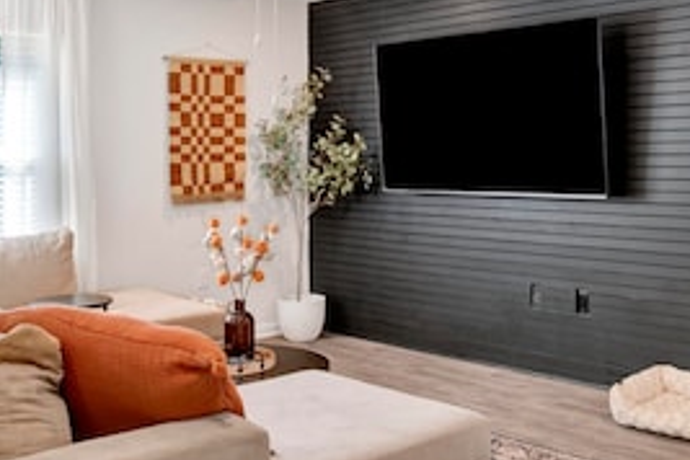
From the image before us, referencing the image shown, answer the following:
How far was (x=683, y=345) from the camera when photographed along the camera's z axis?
15.4 feet

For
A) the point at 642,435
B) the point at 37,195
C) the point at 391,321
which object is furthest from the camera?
the point at 391,321

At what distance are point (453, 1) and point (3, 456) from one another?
175 inches

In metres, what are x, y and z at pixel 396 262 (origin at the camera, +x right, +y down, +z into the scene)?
(0.37, 0.22, 6.26)

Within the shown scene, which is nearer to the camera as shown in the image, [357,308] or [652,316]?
[652,316]

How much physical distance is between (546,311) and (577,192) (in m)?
0.80

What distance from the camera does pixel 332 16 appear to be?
260 inches

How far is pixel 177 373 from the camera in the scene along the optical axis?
2196 mm

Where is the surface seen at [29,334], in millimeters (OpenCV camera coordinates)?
(-750, 244, 2156)

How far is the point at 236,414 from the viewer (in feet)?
7.75

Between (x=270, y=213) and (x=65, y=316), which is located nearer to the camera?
(x=65, y=316)

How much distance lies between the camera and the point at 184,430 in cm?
221

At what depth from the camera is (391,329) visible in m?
6.36

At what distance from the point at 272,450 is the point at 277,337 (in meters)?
4.10

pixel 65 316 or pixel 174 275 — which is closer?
pixel 65 316

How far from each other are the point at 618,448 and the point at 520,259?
161cm

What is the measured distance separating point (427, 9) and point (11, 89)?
269 centimetres

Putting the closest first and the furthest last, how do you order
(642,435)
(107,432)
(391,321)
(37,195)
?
(107,432)
(642,435)
(37,195)
(391,321)

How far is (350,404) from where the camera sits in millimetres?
3058

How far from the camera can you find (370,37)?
20.7 ft

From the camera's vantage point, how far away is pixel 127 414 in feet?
7.25

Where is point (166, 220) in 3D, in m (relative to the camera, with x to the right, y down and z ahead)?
(-1.20, -0.07, 6.02)

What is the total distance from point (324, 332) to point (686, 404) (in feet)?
10.0
